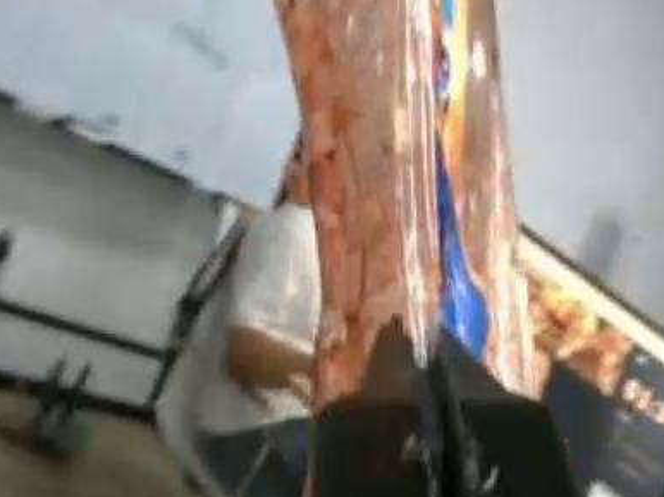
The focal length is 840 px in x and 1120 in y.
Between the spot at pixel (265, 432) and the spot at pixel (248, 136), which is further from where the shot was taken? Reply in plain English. Of the spot at pixel (248, 136) and the spot at pixel (265, 432), the one farther from the camera is the spot at pixel (248, 136).
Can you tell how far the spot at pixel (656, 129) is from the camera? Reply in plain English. The z-distance from the camera to the spot at pixel (656, 129) is 4.78 meters.
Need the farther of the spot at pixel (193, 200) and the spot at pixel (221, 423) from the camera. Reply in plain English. Of the pair the spot at pixel (193, 200) and the spot at pixel (221, 423), the one farther out is the spot at pixel (193, 200).
